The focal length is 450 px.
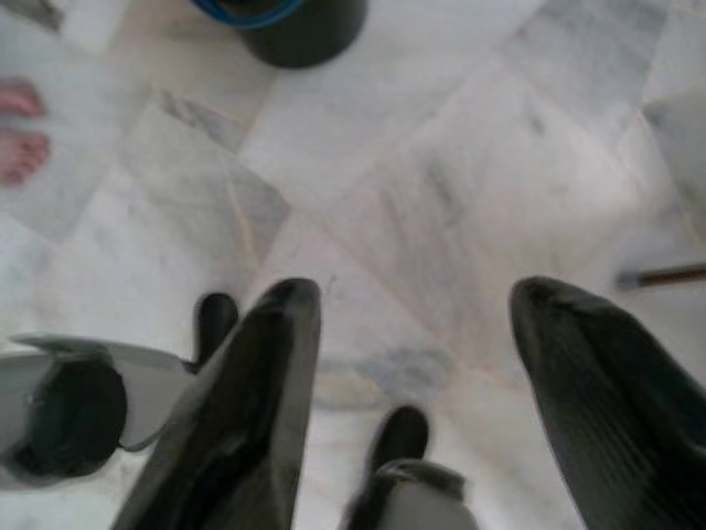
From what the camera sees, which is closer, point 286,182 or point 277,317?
point 277,317

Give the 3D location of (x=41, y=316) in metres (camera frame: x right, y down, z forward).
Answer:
(-0.509, 0.092, 0.743)

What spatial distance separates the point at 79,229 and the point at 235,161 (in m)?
0.287

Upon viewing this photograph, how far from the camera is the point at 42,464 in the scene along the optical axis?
11.60 inches

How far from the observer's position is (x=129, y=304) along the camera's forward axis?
72.3cm

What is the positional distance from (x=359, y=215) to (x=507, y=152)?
252 mm

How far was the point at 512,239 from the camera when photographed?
2.235ft

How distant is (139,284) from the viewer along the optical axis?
0.725 meters

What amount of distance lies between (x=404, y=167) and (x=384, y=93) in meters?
0.127

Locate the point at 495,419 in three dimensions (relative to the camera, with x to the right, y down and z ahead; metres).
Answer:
(0.214, 0.232, 0.653)

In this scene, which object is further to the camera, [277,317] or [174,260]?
[174,260]

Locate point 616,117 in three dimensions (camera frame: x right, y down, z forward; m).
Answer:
(0.413, -0.221, 0.689)

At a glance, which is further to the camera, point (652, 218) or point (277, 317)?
point (652, 218)

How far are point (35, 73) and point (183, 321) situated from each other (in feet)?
1.802

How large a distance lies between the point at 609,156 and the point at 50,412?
29.86 inches

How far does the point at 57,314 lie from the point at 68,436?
0.526 m

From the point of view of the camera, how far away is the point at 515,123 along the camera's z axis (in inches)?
27.55

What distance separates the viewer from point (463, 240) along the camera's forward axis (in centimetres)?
68.3

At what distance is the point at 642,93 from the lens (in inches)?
27.11

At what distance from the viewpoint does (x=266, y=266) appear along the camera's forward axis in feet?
2.307

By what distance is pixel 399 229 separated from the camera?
691 millimetres
